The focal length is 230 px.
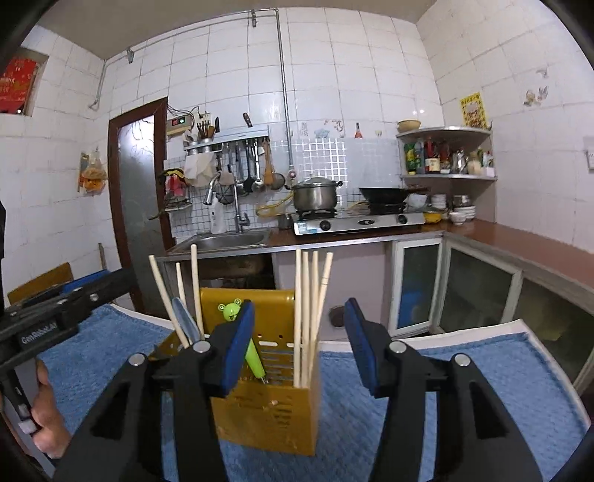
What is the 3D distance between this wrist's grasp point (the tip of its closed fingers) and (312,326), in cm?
7.8

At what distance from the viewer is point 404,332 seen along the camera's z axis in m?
1.201

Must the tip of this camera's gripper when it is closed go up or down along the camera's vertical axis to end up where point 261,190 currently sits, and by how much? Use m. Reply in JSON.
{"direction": "up", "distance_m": 0.377}

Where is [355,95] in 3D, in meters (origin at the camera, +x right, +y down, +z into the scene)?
(0.435, -1.113, 1.414)

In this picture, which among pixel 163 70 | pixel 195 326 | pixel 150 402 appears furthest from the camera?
pixel 163 70

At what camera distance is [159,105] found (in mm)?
1324

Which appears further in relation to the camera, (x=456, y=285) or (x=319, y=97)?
(x=319, y=97)

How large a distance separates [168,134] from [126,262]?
1151mm

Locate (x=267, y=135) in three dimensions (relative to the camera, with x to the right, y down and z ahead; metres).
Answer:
(-0.198, -0.706, 1.365)

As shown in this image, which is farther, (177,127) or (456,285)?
(177,127)

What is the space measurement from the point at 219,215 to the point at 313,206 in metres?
0.686

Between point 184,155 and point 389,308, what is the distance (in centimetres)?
169.1

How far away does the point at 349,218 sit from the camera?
1.101m

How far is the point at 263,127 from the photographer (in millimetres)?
1425

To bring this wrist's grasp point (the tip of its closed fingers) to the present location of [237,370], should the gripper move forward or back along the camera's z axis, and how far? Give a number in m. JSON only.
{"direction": "back", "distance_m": 0.042}

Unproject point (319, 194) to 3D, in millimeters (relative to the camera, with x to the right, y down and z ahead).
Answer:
(112, -257, 1167)

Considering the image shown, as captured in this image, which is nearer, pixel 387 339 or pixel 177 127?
pixel 387 339

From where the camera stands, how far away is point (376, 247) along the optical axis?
1115mm

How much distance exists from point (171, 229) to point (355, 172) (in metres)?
1.437

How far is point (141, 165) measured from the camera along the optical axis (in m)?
1.443

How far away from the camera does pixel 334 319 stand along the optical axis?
3.944 ft

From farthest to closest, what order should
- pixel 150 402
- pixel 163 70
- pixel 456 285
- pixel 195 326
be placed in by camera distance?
pixel 163 70
pixel 456 285
pixel 195 326
pixel 150 402

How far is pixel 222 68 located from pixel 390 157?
4.833 feet

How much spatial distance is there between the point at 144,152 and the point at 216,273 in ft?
4.035

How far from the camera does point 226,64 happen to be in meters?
1.291

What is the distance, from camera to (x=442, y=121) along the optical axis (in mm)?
1478

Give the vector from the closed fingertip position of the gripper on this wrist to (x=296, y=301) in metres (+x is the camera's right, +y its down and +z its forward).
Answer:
(-0.002, 0.015, 0.071)
